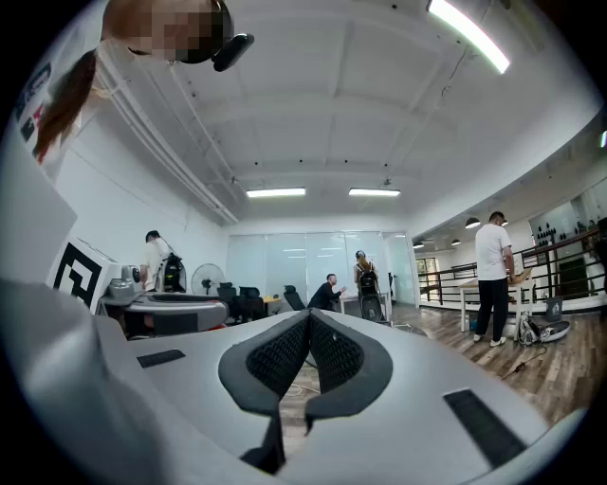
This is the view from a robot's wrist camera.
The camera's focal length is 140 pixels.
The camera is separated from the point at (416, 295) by 137.1 in.
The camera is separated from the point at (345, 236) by 154.0 in.
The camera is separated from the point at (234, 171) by 121.7 in.
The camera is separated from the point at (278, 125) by 87.7 in.
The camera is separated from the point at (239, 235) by 150.9 in.
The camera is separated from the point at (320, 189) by 158.7 in.
